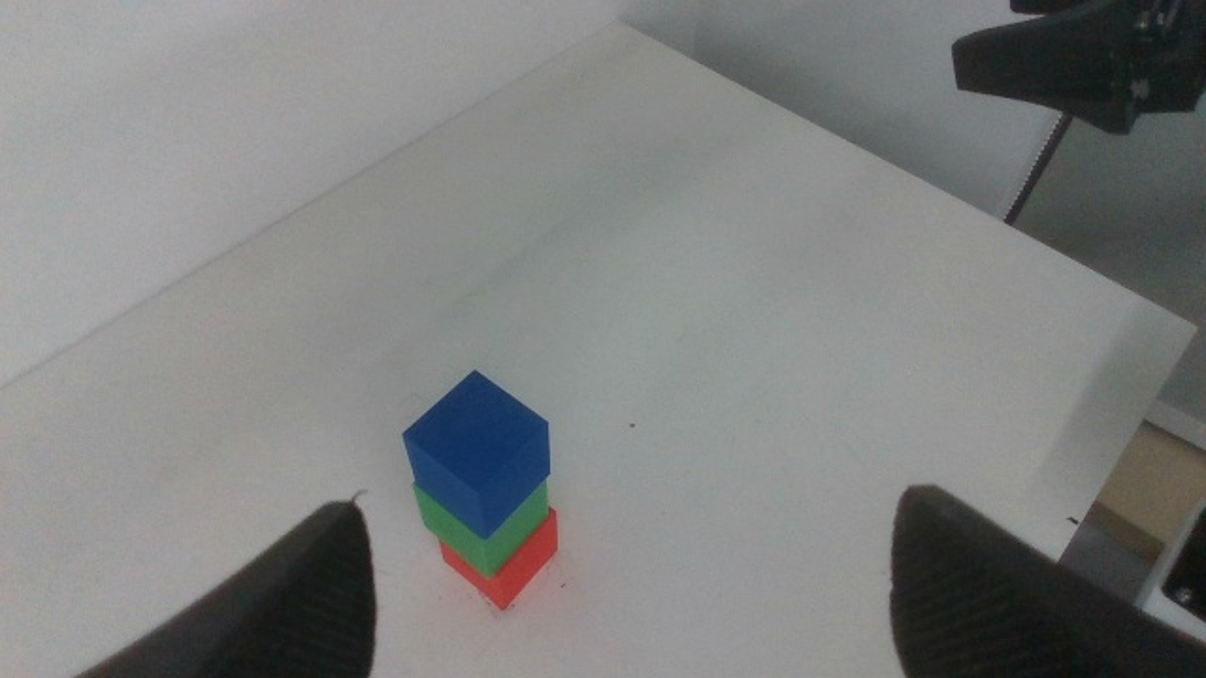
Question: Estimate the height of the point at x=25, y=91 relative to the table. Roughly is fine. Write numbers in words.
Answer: Nineteen centimetres

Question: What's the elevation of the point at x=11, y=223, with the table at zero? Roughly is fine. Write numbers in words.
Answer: Twelve centimetres

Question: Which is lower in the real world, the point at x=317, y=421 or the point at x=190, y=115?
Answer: The point at x=317, y=421

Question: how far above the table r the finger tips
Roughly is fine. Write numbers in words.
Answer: Thirty-nine centimetres

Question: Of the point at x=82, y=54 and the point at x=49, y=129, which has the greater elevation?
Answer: The point at x=82, y=54

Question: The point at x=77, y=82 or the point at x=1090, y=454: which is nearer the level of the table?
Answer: The point at x=1090, y=454

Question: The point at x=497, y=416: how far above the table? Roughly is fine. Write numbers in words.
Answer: Fourteen centimetres

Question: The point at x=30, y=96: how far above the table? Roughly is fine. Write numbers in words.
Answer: Nineteen centimetres

